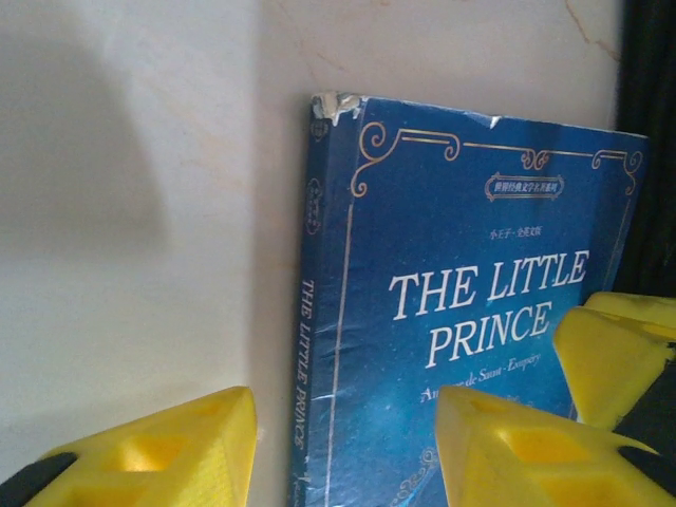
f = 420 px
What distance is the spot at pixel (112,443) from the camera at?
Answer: roughly 67 mm
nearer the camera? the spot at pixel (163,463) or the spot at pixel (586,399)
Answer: the spot at pixel (163,463)
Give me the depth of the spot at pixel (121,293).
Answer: roughly 83 mm
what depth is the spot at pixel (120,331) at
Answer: roughly 85 mm
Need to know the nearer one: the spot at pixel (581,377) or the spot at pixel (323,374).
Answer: the spot at pixel (323,374)
